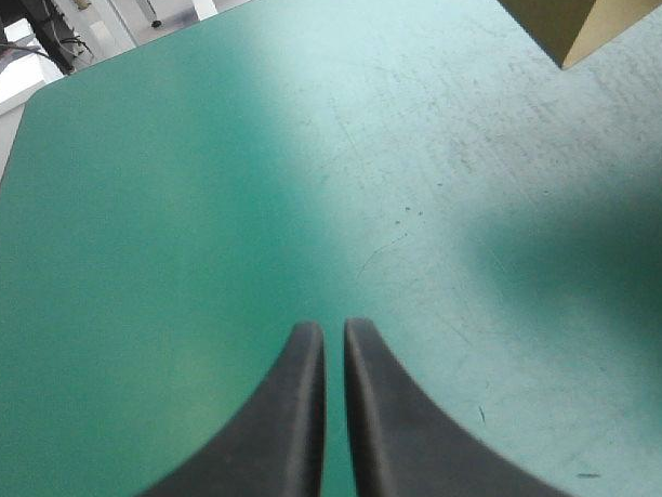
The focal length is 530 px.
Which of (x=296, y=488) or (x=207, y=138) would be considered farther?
(x=207, y=138)

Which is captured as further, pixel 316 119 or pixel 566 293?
pixel 316 119

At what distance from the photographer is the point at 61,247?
1.473 feet

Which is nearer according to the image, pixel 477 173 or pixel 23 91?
pixel 477 173

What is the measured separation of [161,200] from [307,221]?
14.2 cm

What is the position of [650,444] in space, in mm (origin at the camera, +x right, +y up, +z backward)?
(140, -86, -243)

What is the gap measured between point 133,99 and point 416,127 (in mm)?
331

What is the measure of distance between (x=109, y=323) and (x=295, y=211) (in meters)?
0.152

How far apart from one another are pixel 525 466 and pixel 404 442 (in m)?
0.208

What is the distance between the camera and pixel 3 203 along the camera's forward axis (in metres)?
0.518

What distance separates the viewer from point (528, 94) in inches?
16.10

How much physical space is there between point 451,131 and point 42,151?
0.425 meters

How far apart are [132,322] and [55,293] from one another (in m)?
0.087

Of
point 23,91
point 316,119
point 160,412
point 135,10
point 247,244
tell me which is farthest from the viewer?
point 135,10

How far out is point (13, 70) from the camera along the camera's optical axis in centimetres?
122.5

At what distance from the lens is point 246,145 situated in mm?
466

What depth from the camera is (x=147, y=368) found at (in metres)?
0.343

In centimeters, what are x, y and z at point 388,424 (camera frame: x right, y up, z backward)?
(0.8, -2.5, -7.8)

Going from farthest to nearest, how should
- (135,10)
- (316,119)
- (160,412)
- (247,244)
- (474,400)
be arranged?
(135,10) → (316,119) → (247,244) → (160,412) → (474,400)

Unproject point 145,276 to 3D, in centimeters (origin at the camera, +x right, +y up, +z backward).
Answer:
(-13.7, -2.1, -39.7)

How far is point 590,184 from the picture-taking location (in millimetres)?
339

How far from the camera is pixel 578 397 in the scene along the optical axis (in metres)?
0.263

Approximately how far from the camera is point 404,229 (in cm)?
35.7
